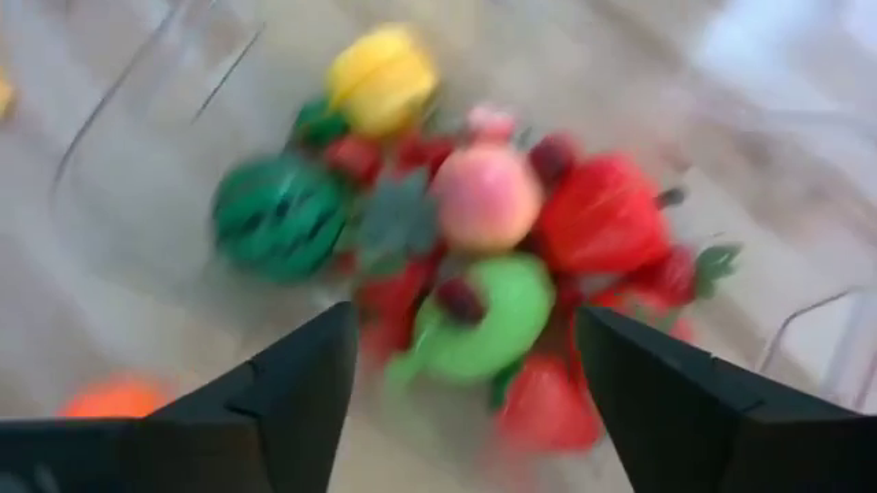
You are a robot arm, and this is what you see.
Operator: Planning a pinch grasp on the pink fruit located at <488, 192>: how wide is it, in metres?
Robot: Something like 0.051 m.
Operator: Depth reading at the pink fruit located at <488, 192>, in metres?
Robot: I'd estimate 0.209 m.
